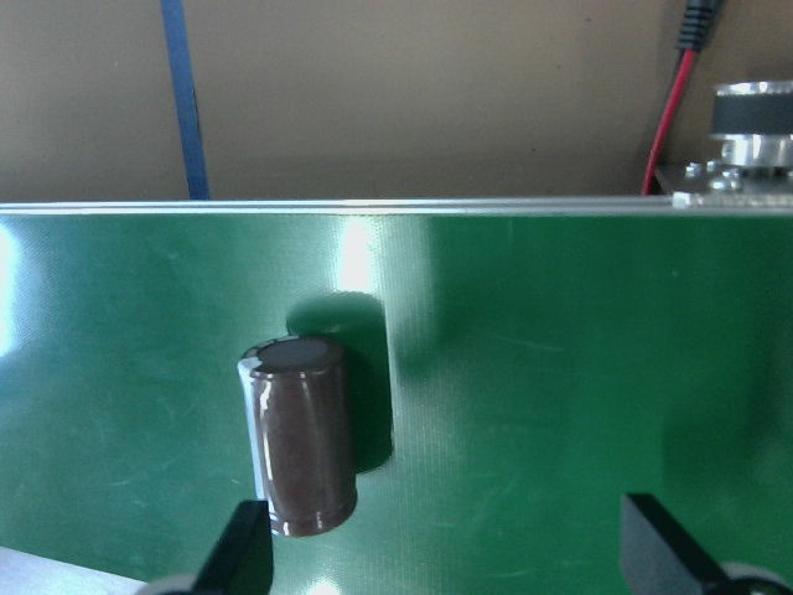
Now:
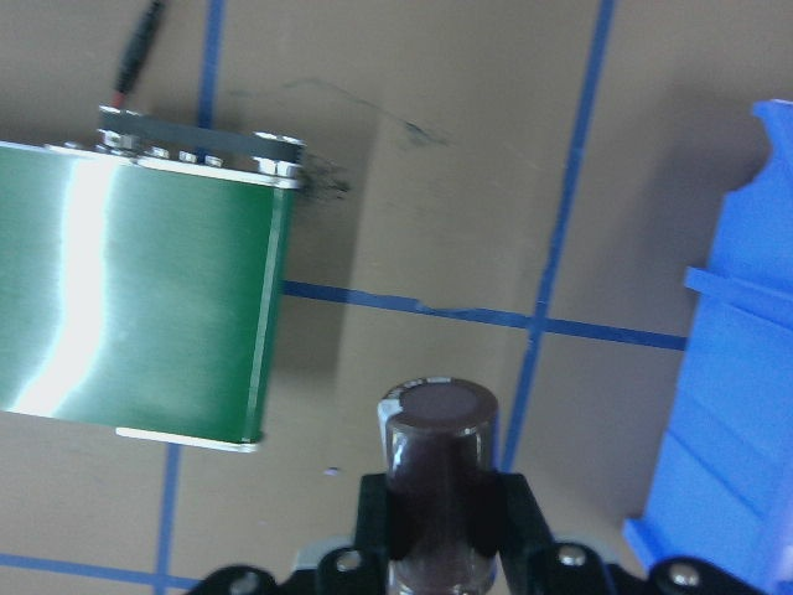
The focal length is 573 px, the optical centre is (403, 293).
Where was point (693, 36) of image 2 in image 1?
out of view
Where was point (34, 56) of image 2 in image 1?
[514, 23]
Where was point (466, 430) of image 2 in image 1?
moved
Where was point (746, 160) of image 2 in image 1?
out of view
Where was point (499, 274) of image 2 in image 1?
out of view
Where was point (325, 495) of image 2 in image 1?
out of view
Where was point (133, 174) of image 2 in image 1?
out of view
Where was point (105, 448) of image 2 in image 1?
out of view
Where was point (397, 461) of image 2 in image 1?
moved
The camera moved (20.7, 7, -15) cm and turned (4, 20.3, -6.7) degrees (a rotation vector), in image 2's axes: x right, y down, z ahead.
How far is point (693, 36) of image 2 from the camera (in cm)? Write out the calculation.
Same point in image 1: out of view, so can't triangulate
Estimated depth: about 35.7 cm
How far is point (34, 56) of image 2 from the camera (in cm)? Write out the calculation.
Same point in image 1: (514, 23)
Lens distortion: small
Corrected for the turn = (514, 23) rotated by (-4, -20.3, 6.7) degrees = (336, 76)
Disparity in x = 336 - 34 = 302 px
Pixels from centre = 336 - 403 = -67 px
Depth = (focal length * move right - pixels from centre * move ahead) / disparity = (573 * 20.7 - (-67) * (-15)) / 302 = (11861.1 - 1005) / 302 = 10856.1 / 302 = 35.9 cm
